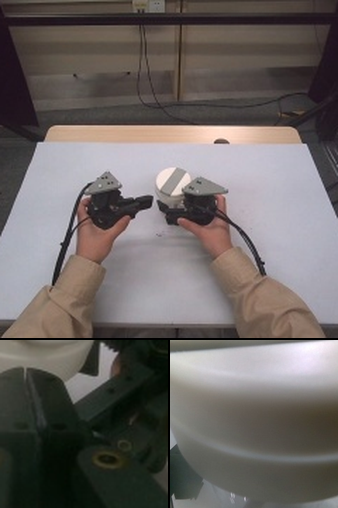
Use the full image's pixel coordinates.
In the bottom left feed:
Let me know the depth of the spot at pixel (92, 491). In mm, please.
Around 69 mm.
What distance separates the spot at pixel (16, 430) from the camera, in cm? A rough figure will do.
Around 8 cm.
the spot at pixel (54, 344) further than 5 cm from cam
Yes.
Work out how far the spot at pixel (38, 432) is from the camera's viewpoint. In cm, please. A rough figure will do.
Around 8 cm.
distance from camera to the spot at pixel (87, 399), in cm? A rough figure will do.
Around 14 cm.
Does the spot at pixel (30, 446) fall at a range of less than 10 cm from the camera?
Yes.
